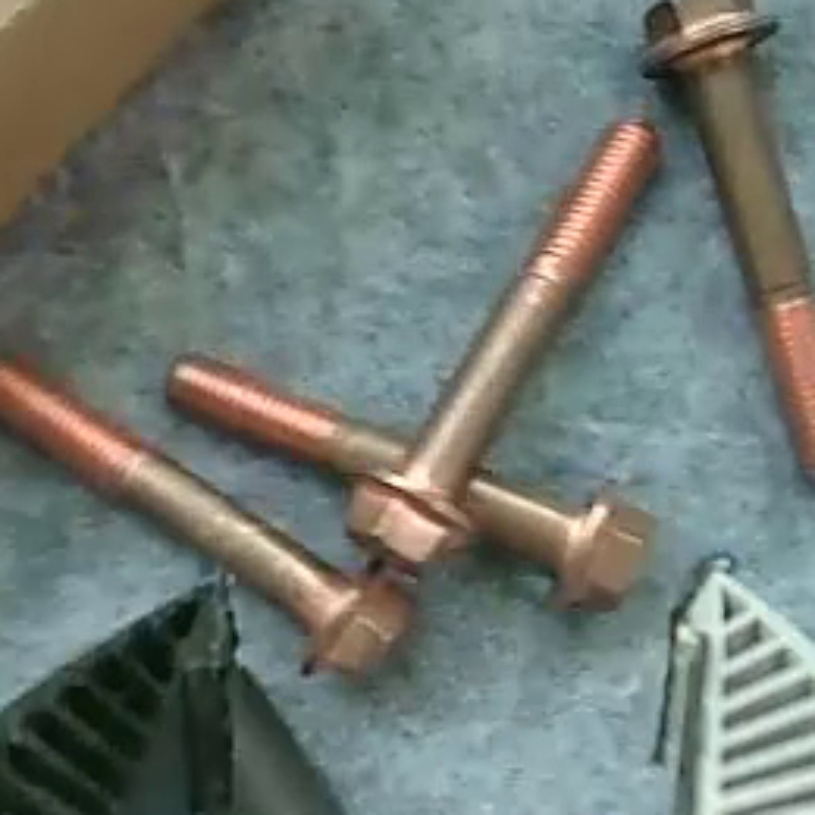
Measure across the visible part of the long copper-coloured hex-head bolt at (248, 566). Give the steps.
Physical size ≈ 7.0 cm
Endpoints: (3, 424), (391, 649)
Apparent size = √((391 - 3)² + (649 - 424)²) = 449 px
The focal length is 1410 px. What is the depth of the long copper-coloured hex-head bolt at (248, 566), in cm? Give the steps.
Distance = focal length × physical size / apparent size = 1410 × 7.0 / 449 = 22.0 cm
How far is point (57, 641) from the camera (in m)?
0.218
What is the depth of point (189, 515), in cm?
21.0
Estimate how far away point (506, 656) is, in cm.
21.3
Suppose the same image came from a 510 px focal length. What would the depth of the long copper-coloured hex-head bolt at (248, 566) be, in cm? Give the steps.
Distance = focal length × physical size / apparent size = 510 × 7.0 / 449 = 8.0 cm
